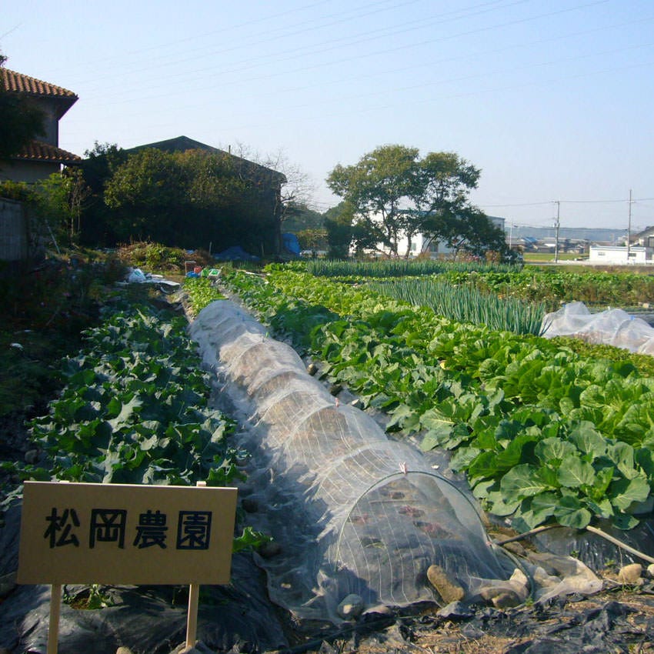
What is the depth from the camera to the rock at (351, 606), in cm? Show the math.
Edges: (337, 606), (364, 606)
True size across the line of sight ≈ 13.2 cm
Size in pixels = 364 - 337 = 27 px
Focal length ≈ 750 px
Depth = focal length × true size / size in pixels = 750 × 13.2 / 27 = 366.7 cm
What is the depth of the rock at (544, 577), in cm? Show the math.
Edges: (531, 565), (560, 582)
True size across the line of sight ≈ 18.2 cm
Size in pixels = √((560 - 531)² + (582 - 565)²) = 34 px
Depth = focal length × true size / size in pixels = 750 × 18.2 / 34 = 401.5 cm
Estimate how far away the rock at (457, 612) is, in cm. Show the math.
Edges: (437, 612), (473, 612)
True size across the line of sight ≈ 17.3 cm
Size in pixels = 473 - 437 = 36 px
Depth = focal length × true size / size in pixels = 750 × 17.3 / 36 = 360.4 cm
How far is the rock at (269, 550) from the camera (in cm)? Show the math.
Edges: (259, 555), (280, 545)
True size across the line of sight ≈ 13.3 cm
Size in pixels = √((280 - 259)² + (555 - 545)²) = 23 px
Depth = focal length × true size / size in pixels = 750 × 13.3 / 23 = 433.7 cm
